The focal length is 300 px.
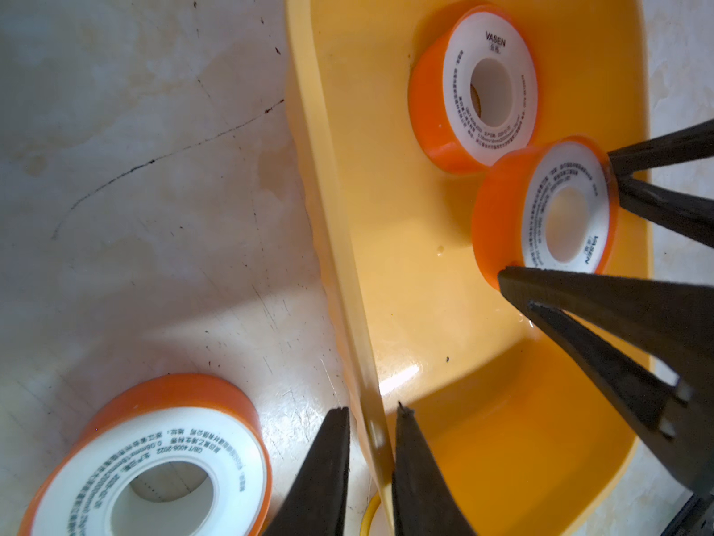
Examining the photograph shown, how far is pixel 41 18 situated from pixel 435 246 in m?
0.172

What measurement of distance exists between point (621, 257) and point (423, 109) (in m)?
0.126

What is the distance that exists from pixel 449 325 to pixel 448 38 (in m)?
0.136

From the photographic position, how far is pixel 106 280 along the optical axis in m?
0.109

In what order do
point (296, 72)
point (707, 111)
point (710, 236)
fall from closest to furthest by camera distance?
point (296, 72) < point (710, 236) < point (707, 111)

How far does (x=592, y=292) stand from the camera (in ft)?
0.316

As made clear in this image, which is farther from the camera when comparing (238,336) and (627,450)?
(627,450)

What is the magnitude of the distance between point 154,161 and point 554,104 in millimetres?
196

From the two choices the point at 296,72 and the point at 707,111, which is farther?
the point at 707,111

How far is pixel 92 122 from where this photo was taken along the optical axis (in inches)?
4.02

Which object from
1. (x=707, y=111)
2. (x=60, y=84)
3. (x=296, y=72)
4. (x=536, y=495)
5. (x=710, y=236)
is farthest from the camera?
(x=707, y=111)

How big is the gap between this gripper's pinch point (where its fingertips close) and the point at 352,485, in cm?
9.1

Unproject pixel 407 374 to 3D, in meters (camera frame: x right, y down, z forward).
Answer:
(0.028, 0.055, 0.167)

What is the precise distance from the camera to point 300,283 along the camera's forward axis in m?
0.138

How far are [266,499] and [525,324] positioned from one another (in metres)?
0.180

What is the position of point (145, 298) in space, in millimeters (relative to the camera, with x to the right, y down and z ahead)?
(-79, 11, 115)

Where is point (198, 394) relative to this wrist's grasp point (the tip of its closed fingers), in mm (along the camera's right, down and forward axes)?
(-60, -4, 16)

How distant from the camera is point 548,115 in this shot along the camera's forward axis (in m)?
0.164

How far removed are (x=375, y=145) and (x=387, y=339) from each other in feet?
0.303

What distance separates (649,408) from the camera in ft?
0.318

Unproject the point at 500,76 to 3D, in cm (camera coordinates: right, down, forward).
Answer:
(7.4, -9.2, 14.9)

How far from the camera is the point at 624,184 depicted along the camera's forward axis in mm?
139

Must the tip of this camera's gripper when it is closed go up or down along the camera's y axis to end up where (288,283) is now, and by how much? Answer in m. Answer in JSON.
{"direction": "up", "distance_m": 0.041}

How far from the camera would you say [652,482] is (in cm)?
32.5

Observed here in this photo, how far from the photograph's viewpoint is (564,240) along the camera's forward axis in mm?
136

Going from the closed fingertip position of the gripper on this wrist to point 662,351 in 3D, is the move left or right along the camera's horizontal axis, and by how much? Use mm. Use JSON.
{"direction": "right", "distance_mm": 80}

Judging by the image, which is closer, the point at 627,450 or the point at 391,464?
the point at 391,464
